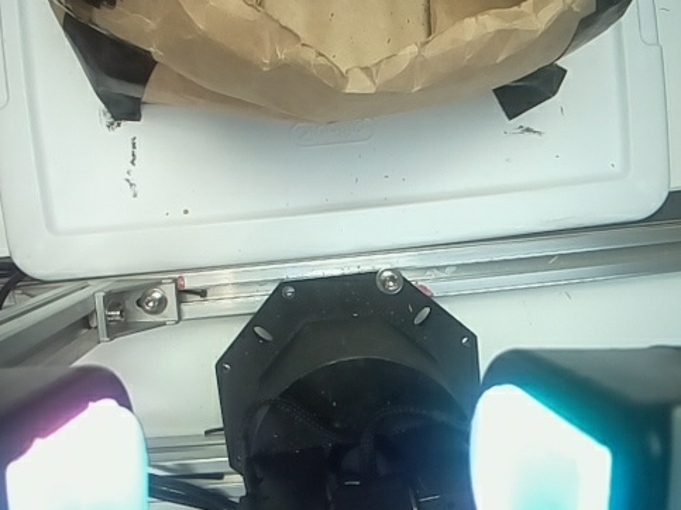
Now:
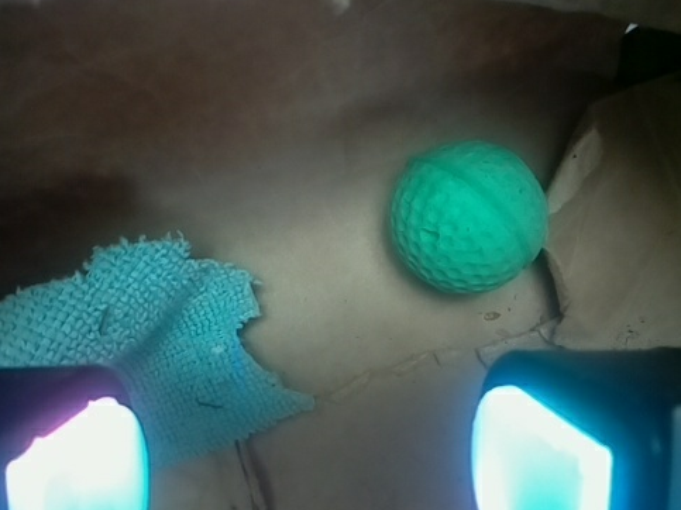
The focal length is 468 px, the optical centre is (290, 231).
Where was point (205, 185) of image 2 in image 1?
out of view
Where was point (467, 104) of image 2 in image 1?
out of view
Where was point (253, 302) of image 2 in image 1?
out of view
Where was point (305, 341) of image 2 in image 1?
out of view
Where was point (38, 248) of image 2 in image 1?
out of view
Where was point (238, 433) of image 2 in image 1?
out of view
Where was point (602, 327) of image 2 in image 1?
out of view
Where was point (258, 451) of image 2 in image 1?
out of view
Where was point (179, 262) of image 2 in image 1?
out of view
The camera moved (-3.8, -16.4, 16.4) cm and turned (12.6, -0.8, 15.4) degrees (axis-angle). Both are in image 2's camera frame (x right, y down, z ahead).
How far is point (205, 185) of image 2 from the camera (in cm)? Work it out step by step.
Match in image 1: out of view, so can't triangulate
Depth ≈ 14.5 cm
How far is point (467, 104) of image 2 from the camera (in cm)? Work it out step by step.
Match in image 1: out of view, so can't triangulate
Depth ≈ 14.4 cm
